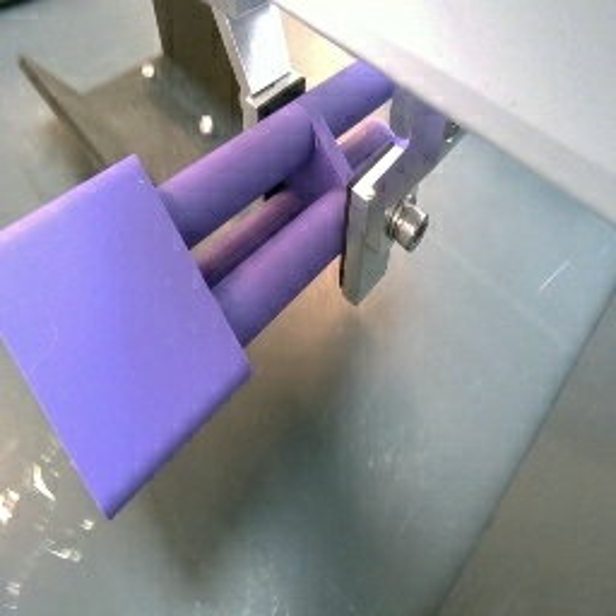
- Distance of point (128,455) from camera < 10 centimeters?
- Yes
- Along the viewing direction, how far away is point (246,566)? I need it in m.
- Maybe 0.140 meters.
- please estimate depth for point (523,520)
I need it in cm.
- Somewhere near 13.2 centimeters.
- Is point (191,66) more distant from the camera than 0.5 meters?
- No
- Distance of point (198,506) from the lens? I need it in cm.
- Depth: 14.9 centimeters.
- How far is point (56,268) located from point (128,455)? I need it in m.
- ~0.033 meters
